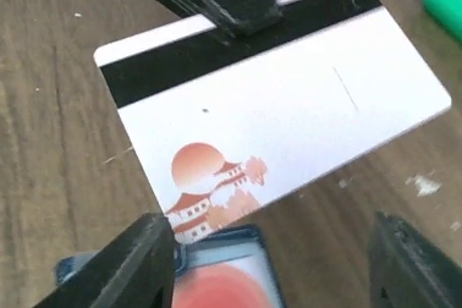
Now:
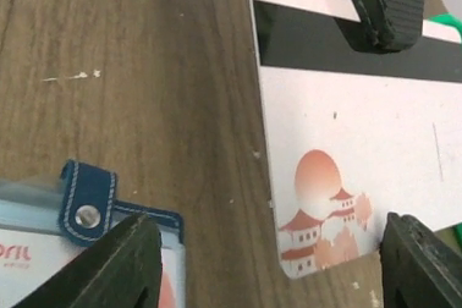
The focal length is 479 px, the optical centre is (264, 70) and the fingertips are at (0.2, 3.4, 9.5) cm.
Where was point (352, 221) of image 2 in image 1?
[245, 183]
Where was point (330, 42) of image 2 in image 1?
[187, 57]
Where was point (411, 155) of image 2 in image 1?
[308, 105]
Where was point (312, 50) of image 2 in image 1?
[168, 73]
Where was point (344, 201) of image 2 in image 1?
[230, 170]
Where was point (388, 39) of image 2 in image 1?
[240, 28]
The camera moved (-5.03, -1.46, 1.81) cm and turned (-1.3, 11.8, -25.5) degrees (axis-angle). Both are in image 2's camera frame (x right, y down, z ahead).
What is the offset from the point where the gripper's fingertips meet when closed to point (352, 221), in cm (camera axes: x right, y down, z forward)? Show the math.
Match in image 1: (245, 183)
Lens distortion: small
With the camera's turn undone = (245, 183) rotated by (1.3, -11.8, 25.5) degrees = (101, 134)
Disparity in x = 101 - 352 = -251 px
Pixels from centre = 101 - 264 = -163 px
Depth = (focal length × move right - pixels from centre × move ahead) / disparity = (479 × (-5.03) - (-163) × 1.81) / (-251) = (-2409.37 - (-295.03)) / (-251) = -2114.34 / (-251) = 8.4 cm
Right of the camera = (x - centre x) × depth / focal length = (352 - 264) × 8.4 / 479 = 1.5 cm
Down from the camera = (y - centre y) × depth / focal length = (221 - 70) × 8.4 / 479 = 2.6 cm
From the fingertips = (right, down, depth) - fingertips = (1.5, 2.6, 8.4) - (0.2, 3.4, 9.5) = (1.3, -0.8, -1.1) cm
Would the fingertips close on that exact spot? maybe
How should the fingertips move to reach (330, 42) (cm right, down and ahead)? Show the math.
Match in image 1: (187, 57)
Lens distortion: small
With the camera's turn undone = (187, 57) rotated by (1.3, -11.8, 25.5) degrees = (101, -11)
Disparity in x = 101 - 330 = -229 px
Pixels from centre = 101 - 264 = -163 px
Depth = (focal length × move right - pixels from centre × move ahead) / disparity = (479 × (-5.03) - (-163) × 1.81) / (-229) = (-2409.37 - (-295.03)) / (-229) = -2114.34 / (-229) = 9.2 cm
Right of the camera = (x - centre x) × depth / focal length = (330 - 264) × 9.2 / 479 = 1.3 cm
Down from the camera = (y - centre y) × depth / focal length = (42 - 70) × 9.2 / 479 = -0.5 cm
From the fingertips = (right, down, depth) - fingertips = (1.3, -0.5, 9.2) - (0.2, 3.4, 9.5) = (1.1, -3.9, -0.3) cm
Would the fingertips close on that exact spot? no
